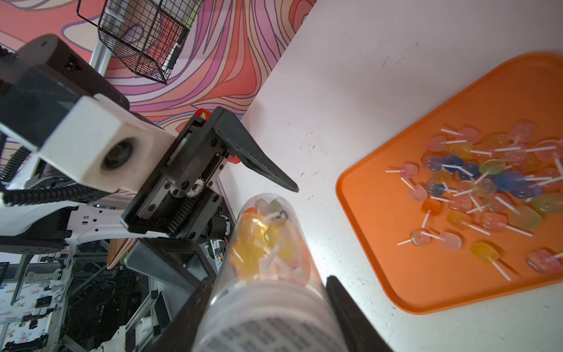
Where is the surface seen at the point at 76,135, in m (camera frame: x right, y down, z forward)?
(-0.083, -0.016, 0.084)

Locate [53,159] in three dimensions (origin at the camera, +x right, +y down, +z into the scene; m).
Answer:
(-0.092, -0.006, 0.083)

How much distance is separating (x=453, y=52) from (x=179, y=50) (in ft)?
1.681

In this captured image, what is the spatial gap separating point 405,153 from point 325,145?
6.01 inches

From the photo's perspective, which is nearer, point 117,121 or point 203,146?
point 117,121

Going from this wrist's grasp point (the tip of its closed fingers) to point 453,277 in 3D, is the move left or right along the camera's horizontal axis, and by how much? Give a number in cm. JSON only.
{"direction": "right", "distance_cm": 23.4}

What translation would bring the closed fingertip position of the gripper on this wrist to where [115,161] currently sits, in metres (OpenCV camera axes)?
(-0.079, -0.057, 0.004)

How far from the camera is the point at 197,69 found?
0.591 meters

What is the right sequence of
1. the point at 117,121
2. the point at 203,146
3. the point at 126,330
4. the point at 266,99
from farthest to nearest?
the point at 126,330 → the point at 266,99 → the point at 203,146 → the point at 117,121

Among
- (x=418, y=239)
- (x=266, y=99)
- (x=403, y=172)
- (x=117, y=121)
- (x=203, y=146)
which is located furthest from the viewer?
(x=266, y=99)

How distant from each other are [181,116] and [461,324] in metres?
0.763

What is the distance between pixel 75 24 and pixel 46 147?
56.9 cm

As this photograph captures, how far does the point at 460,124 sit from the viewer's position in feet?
0.925

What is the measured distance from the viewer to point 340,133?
1.351 ft

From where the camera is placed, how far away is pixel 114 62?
0.494m

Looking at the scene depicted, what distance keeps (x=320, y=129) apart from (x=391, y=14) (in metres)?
0.248

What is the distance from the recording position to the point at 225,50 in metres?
0.595

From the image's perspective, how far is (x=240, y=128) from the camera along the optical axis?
0.157m

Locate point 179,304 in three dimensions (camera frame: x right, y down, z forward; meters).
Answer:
(-0.309, 0.405, 0.662)

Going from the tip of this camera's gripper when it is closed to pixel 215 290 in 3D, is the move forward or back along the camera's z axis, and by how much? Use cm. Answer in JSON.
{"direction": "back", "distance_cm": 1.9}

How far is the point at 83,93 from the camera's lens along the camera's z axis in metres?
0.090

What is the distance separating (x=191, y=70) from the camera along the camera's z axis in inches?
23.13

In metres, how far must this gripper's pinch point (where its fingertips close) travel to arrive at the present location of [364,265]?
0.293

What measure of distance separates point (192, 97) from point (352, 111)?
0.494 meters

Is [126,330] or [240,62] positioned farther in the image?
[126,330]

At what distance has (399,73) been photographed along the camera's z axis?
1.177 feet

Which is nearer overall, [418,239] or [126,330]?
[418,239]
